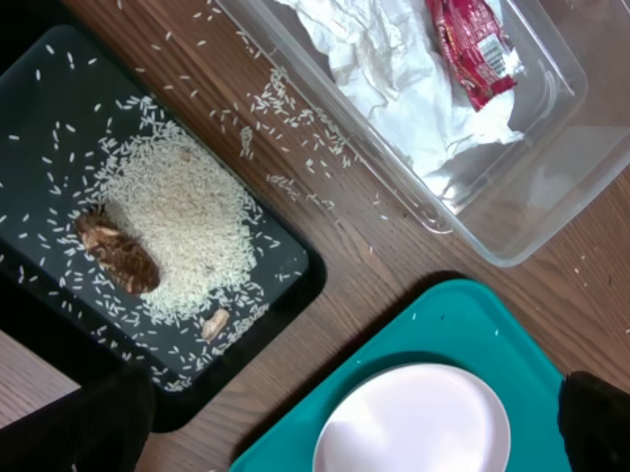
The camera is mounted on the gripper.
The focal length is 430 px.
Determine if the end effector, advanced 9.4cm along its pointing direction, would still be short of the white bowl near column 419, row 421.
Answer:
yes
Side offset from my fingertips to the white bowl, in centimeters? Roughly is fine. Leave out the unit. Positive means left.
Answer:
-5
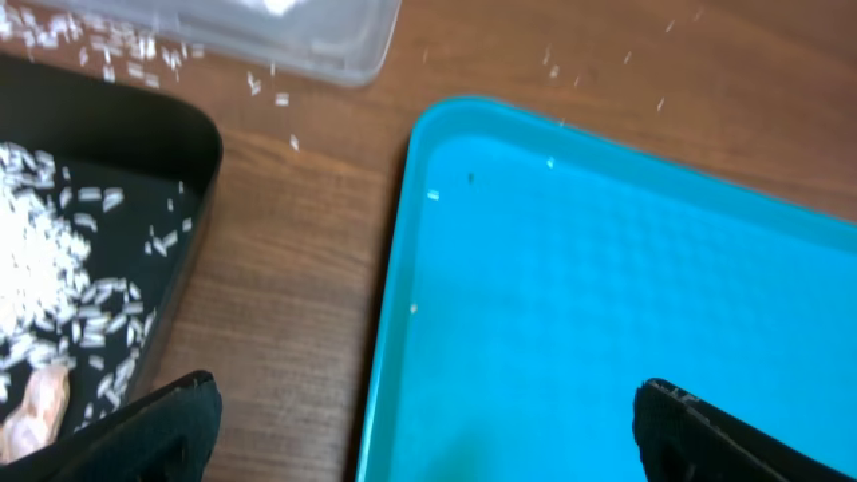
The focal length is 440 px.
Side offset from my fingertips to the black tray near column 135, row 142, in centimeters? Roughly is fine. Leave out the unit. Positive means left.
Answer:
11
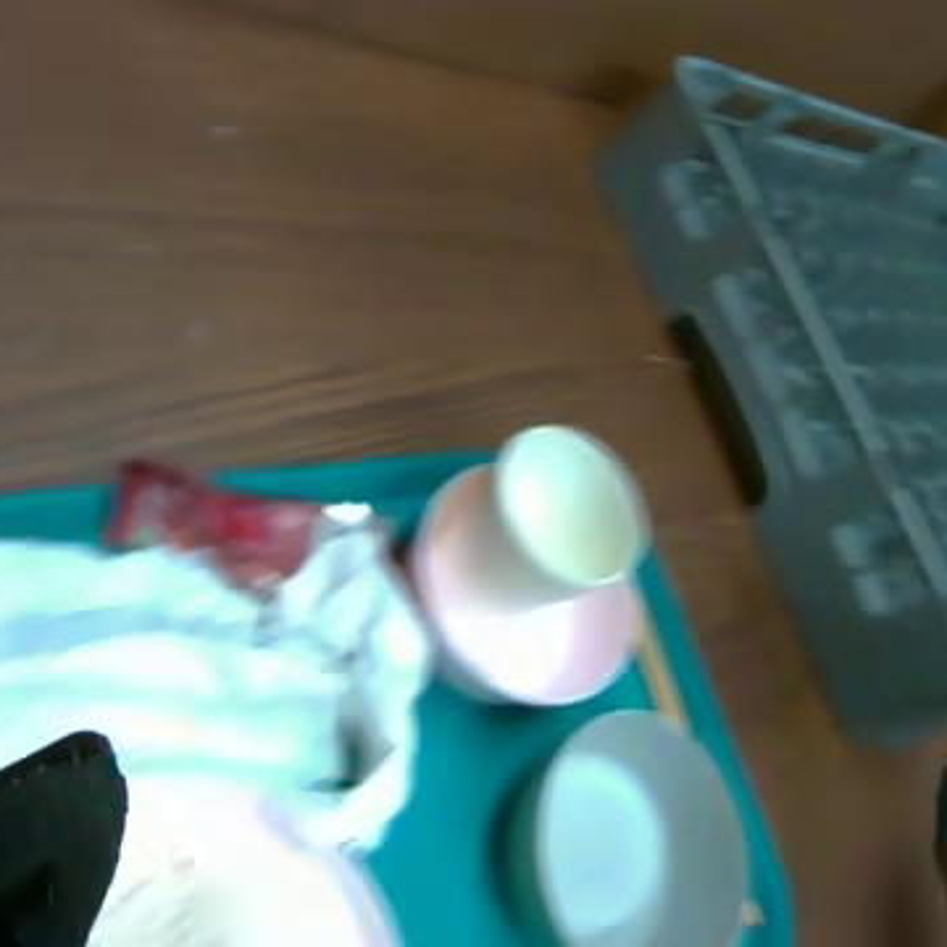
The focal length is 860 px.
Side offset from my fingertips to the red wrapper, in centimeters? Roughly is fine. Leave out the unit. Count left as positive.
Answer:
15
